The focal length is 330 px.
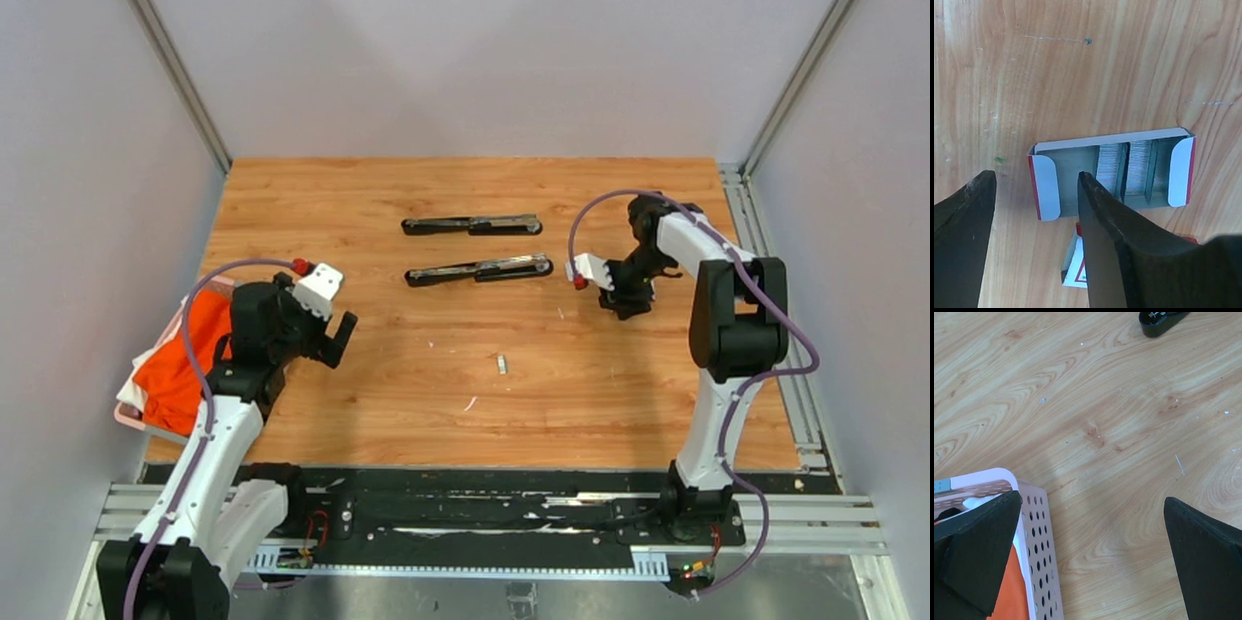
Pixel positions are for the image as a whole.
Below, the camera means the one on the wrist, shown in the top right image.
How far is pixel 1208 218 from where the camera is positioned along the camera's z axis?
0.186 metres

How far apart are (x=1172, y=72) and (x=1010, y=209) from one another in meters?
0.102

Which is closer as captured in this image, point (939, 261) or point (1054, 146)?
point (939, 261)

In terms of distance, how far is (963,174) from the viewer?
15.2cm

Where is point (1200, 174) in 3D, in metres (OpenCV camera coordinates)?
(0.055, 0.010, 0.169)

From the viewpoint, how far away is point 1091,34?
0.125 m

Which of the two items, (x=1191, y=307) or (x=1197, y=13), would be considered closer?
(x=1191, y=307)

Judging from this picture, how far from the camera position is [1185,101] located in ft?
0.478

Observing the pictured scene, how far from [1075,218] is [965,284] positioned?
0.277 feet

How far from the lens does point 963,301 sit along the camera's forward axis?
9.6 centimetres

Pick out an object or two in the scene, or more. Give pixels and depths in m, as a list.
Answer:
- open white-and-red staple box tray [1110,175]: 0.155 m

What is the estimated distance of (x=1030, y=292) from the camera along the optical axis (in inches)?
8.06

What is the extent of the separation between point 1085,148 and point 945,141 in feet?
0.208

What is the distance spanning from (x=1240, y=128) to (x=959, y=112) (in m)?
0.126

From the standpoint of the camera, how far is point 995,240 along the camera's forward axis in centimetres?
17.8

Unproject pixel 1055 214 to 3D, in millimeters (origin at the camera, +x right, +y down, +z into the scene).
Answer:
(-16, 29, 157)

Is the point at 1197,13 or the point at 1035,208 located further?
the point at 1035,208

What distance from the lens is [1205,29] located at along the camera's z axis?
130 millimetres
